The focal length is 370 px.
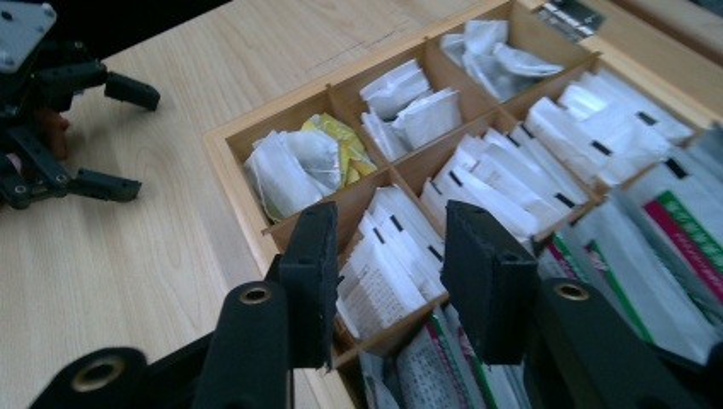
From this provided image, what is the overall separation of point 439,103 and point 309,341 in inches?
7.04

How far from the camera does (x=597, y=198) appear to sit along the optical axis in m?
0.167

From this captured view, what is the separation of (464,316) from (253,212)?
0.130 m

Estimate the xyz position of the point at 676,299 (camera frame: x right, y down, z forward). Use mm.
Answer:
(113, 34, 132)

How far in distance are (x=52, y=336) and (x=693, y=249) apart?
0.361 meters

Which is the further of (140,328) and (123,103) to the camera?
(123,103)

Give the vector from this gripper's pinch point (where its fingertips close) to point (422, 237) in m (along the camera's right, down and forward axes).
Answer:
(0.020, 0.010, 0.066)

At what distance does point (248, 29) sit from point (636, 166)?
363mm

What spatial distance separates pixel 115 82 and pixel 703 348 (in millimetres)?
398

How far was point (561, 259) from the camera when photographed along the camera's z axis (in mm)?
159

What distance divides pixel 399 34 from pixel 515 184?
0.229 meters

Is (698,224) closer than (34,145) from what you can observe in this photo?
Yes

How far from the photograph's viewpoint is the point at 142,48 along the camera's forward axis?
390 mm

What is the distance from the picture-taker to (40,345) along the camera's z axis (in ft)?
0.798

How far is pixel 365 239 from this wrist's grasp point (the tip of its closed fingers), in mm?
84

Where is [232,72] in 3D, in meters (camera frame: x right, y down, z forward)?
(-0.123, -0.126, 0.354)

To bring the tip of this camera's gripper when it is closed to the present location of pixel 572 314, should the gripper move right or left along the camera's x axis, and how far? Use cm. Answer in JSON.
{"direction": "right", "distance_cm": 2.6}

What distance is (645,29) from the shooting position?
0.645 ft

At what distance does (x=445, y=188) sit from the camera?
0.182m

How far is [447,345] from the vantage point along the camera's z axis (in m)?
0.148

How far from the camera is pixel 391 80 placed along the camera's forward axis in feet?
0.768

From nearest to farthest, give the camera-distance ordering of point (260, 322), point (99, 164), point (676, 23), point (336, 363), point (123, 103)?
point (260, 322) → point (336, 363) → point (676, 23) → point (99, 164) → point (123, 103)

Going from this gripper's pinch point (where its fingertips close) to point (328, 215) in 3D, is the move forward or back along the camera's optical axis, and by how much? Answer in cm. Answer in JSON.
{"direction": "back", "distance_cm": 1.7}

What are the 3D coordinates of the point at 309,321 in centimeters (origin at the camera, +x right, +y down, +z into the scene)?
(-1.0, 2.3, 7.3)

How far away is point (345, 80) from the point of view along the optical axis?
0.223 meters

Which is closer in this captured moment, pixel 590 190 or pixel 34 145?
pixel 590 190

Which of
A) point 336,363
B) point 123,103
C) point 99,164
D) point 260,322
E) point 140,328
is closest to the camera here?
point 260,322
